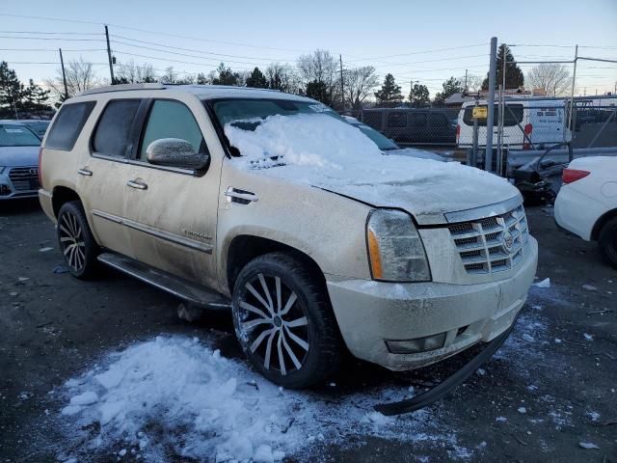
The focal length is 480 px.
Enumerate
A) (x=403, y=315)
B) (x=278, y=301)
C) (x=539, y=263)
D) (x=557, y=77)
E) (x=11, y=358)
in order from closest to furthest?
(x=403, y=315), (x=278, y=301), (x=11, y=358), (x=539, y=263), (x=557, y=77)

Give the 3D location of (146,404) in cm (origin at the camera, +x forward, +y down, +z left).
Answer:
(278, 100, 94)

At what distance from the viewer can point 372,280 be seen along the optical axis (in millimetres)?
2395

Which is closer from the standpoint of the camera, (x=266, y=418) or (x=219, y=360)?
(x=266, y=418)

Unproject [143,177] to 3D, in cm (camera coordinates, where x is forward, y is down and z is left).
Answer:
(371, -41, 128)

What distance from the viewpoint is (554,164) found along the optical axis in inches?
368

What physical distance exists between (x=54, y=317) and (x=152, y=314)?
84 centimetres

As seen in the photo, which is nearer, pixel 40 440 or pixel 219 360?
pixel 40 440

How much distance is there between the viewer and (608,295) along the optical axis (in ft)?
15.1

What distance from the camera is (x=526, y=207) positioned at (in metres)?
8.84

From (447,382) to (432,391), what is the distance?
0.33ft

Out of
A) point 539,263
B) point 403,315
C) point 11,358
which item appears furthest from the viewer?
point 539,263

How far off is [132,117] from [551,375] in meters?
3.73

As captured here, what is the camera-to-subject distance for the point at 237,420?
8.62 feet

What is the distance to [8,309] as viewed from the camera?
435 centimetres

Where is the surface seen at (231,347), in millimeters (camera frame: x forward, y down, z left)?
(3471, 839, 553)

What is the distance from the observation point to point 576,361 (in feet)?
11.0

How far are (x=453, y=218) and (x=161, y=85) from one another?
275 cm

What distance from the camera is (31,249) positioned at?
645 cm

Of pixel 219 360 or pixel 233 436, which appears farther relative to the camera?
pixel 219 360

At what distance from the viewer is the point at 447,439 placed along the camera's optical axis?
2518 mm

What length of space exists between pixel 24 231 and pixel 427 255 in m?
7.22

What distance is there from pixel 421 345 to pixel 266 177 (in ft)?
4.32
